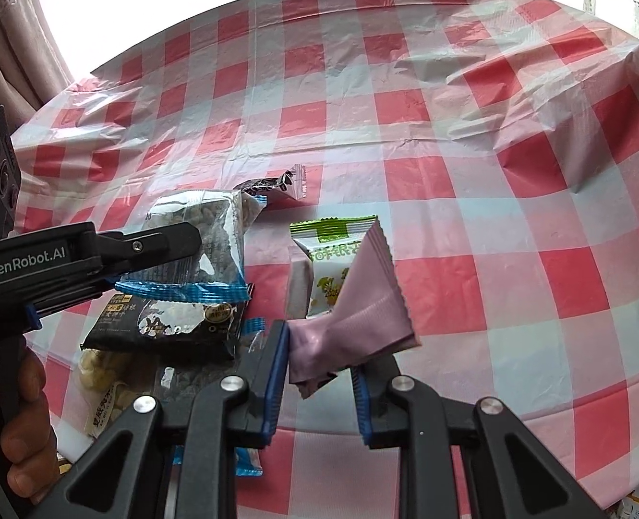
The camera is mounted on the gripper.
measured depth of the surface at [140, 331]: 16.0 cm
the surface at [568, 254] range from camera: 16.4 cm
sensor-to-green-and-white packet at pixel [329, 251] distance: 17.4 cm
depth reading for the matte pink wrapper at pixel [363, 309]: 8.6 cm
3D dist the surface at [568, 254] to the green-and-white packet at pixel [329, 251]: 18.2 cm
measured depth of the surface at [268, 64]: 34.4 cm
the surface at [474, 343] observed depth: 15.1 cm
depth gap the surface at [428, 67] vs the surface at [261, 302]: 8.3 cm
